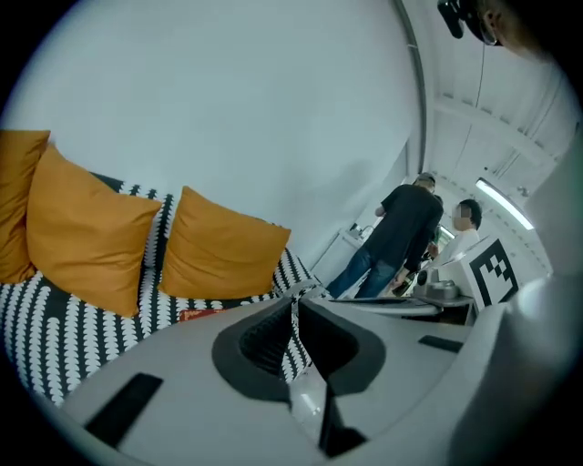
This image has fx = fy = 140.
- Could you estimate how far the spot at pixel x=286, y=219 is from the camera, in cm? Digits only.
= 87.2
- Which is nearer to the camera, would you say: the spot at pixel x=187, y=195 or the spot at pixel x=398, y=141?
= spot at pixel x=187, y=195
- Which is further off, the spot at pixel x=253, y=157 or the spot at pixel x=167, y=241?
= spot at pixel x=253, y=157
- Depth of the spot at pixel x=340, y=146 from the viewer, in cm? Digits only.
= 76.2
